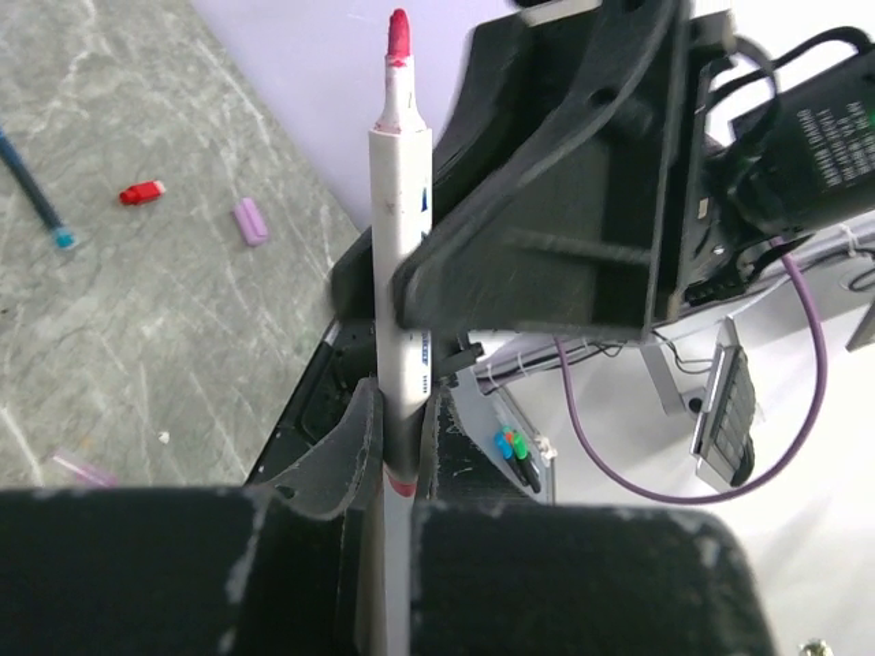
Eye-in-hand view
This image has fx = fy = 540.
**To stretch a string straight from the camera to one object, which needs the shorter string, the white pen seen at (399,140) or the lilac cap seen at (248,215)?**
the white pen

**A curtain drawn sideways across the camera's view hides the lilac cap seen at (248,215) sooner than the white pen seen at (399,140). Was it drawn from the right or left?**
left

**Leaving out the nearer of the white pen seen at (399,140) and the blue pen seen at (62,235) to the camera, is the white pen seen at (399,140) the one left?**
no

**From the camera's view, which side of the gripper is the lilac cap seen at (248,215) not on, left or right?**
right

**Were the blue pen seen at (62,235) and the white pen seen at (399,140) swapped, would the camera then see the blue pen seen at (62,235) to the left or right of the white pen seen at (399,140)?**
right

